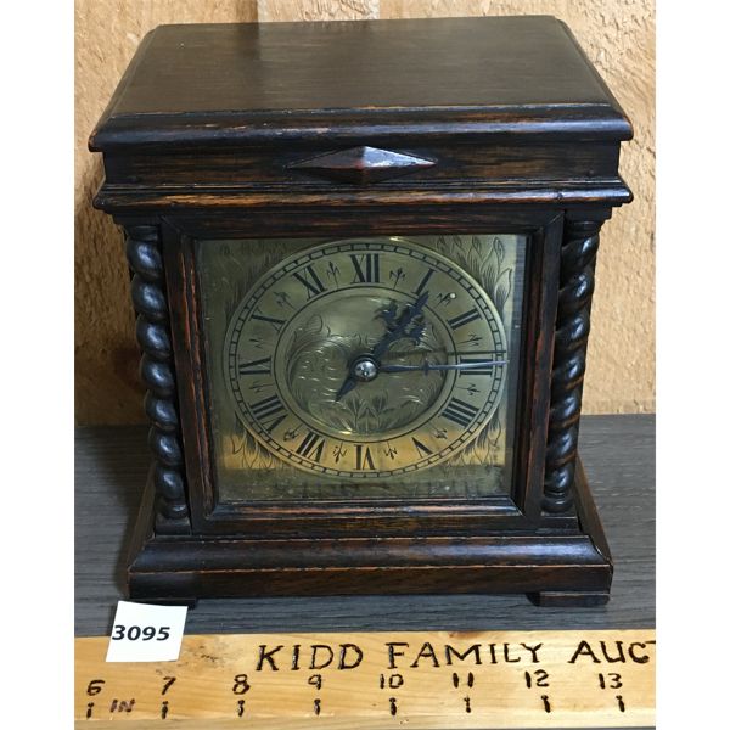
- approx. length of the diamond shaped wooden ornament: 4.6 cm
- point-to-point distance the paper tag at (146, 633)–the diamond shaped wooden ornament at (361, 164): 19.1 cm
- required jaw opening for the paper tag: 2.7 cm
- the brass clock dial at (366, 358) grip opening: 9.7 cm
